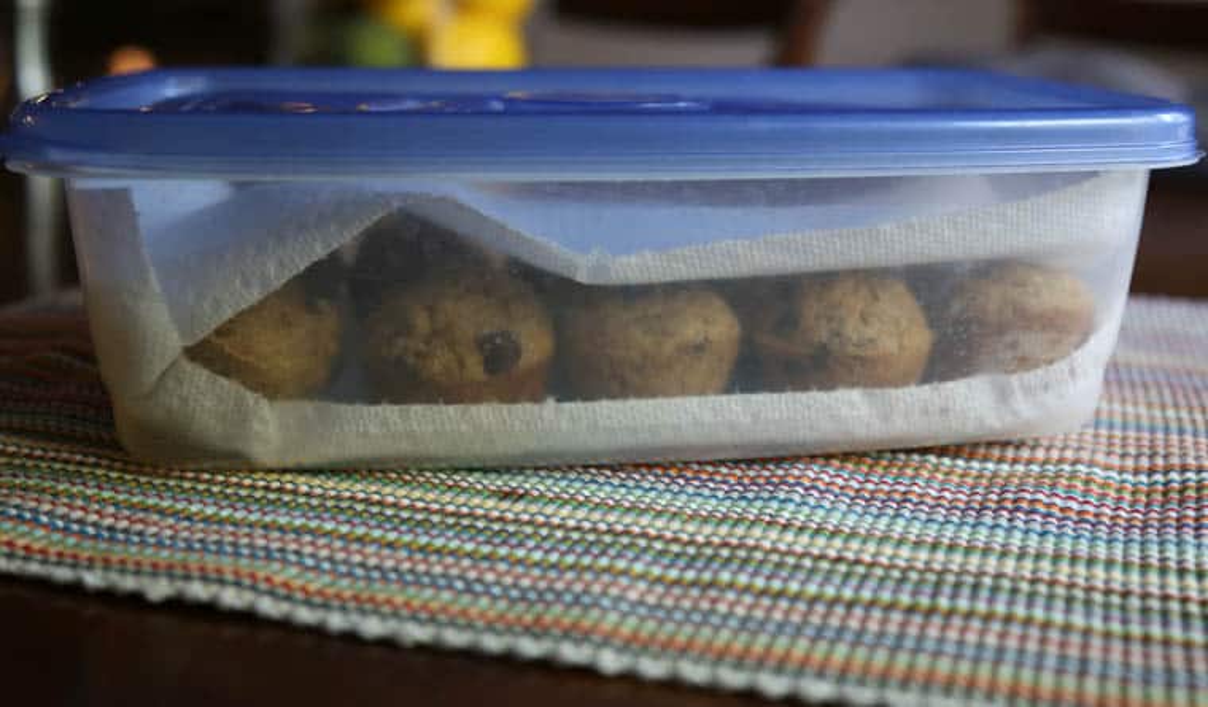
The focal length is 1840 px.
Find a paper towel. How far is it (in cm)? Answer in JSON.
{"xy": [318, 220], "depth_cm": 44.5}
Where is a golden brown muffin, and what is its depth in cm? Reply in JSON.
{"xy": [460, 340], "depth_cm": 46.1}
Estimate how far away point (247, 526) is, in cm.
43.5
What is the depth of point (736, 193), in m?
0.457
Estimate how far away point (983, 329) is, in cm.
48.1
